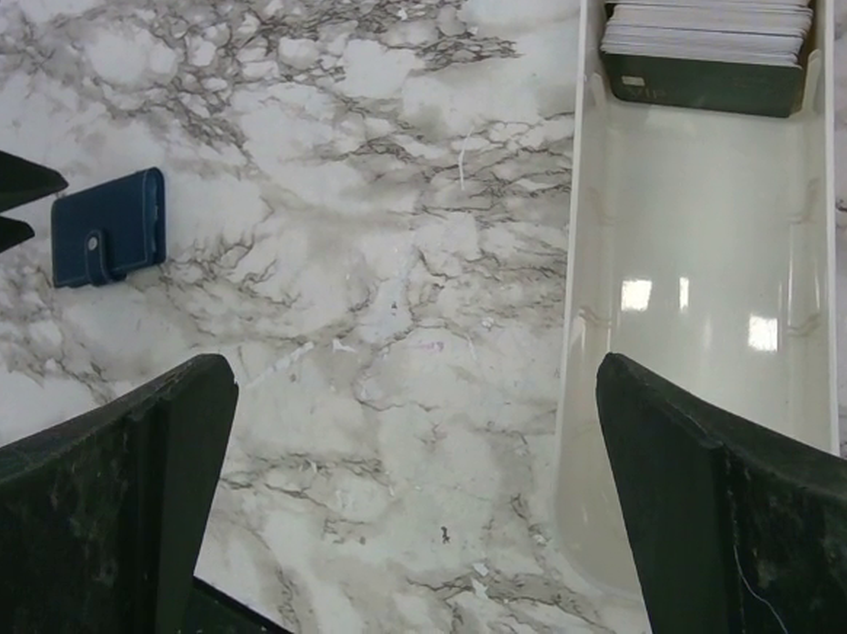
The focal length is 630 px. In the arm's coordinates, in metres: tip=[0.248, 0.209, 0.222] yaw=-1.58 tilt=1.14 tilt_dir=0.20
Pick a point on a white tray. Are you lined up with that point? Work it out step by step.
White tray: pixel (702, 186)
Going straight down, the gripper lands at: (582, 401)
Error right in the image ≈ 0.068 m
Error up in the image ≈ 0.108 m
Image right, in the arm's axes = (cos(yaw), sin(yaw)) = (cos(-1.58), sin(-1.58)) = (-0.009, -1.000)
Image up, in the arm's axes = (-sin(yaw), cos(yaw)) = (1.000, -0.009)
Move = error right × image right + error up × image up = 0.068 × (-0.009, -1.000) + 0.108 × (1.000, -0.009) = (0.107, -0.069) m
New position = tip + move = (0.248, 0.209) + (0.107, -0.069) = (0.355, 0.140) m
Length of the move = √(0.107² + (-0.069)²) = 0.127 m
Lined up (within 0.02 m)? 0.127 ≥ 0.02, so no
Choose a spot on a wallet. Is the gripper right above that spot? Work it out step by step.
Wallet: pixel (106, 220)
Going straight down, the gripper lands at: (582, 401)
Error right in the image ≈ -0.346 m
Error up in the image ≈ 0.143 m
Image right, in the arm's axes = (cos(yaw), sin(yaw)) = (cos(-1.58), sin(-1.58)) = (-0.009, -1.000)
Image up, in the arm's axes = (-sin(yaw), cos(yaw)) = (1.000, -0.009)
Move = error right × image right + error up × image up = -0.346 × (-0.009, -1.000) + 0.143 × (1.000, -0.009) = (0.146, 0.345) m
New position = tip + move = (0.248, 0.209) + (0.146, 0.345) = (0.394, 0.554) m
Length of the move = √(0.146² + 0.345²) = 0.375 m
Lined up (within 0.02 m)? 0.375 ≥ 0.02, so no
